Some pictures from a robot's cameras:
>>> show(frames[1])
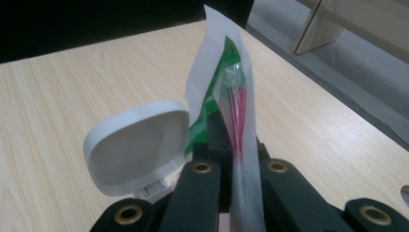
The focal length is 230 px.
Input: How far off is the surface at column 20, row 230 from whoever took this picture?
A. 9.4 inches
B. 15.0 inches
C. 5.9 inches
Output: A
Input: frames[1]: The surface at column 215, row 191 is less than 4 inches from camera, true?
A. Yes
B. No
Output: A
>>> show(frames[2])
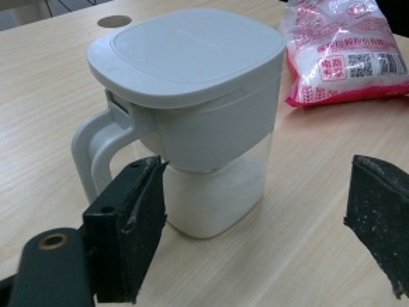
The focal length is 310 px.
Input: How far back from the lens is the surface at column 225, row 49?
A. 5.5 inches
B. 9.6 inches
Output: A
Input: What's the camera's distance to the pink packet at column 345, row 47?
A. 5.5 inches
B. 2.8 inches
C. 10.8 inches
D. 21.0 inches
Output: C
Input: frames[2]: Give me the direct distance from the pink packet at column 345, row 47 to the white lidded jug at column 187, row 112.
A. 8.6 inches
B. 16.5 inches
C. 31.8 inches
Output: A
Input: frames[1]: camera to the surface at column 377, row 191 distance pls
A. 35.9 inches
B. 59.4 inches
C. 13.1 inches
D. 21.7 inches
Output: C
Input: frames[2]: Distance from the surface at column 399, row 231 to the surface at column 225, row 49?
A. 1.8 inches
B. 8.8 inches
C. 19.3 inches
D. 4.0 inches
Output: D
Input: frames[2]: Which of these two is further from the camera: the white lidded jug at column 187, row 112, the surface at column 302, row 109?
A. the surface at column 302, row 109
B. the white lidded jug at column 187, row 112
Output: A
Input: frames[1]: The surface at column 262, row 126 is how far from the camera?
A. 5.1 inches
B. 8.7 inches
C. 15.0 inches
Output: C
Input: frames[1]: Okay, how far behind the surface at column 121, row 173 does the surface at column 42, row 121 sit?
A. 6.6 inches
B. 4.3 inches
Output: A
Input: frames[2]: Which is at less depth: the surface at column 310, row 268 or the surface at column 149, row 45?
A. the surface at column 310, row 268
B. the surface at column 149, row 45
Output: B
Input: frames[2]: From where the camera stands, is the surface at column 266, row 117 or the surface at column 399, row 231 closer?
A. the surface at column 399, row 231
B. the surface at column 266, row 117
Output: A
